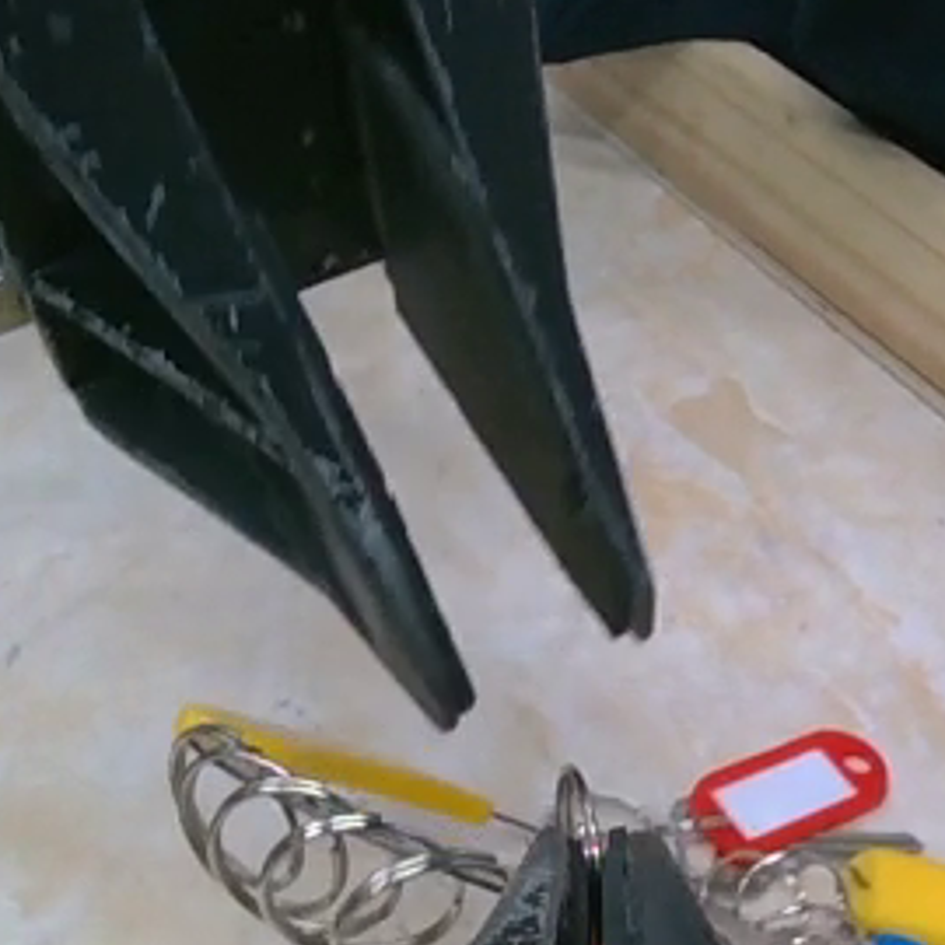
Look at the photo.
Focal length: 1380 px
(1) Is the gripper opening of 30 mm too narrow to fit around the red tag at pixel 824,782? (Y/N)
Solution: N
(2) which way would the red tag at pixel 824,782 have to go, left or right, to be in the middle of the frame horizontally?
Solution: left
